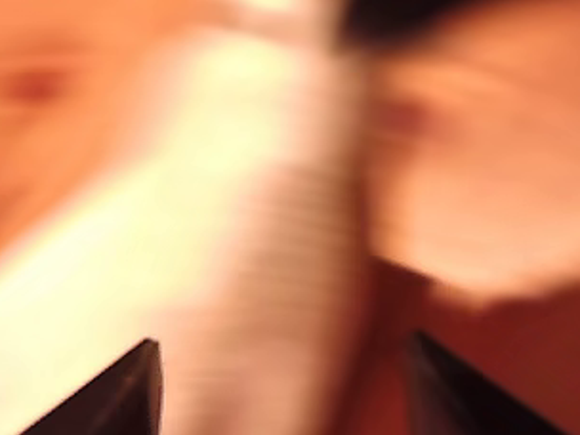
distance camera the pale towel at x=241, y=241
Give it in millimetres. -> 302 millimetres
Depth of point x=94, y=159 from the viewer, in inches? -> 12.9 inches
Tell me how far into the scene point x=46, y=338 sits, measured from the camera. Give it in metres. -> 0.303 metres
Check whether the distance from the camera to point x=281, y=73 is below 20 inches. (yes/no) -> yes
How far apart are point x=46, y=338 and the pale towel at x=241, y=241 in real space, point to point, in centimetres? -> 7.6 centimetres
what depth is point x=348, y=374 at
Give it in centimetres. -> 27.6 centimetres
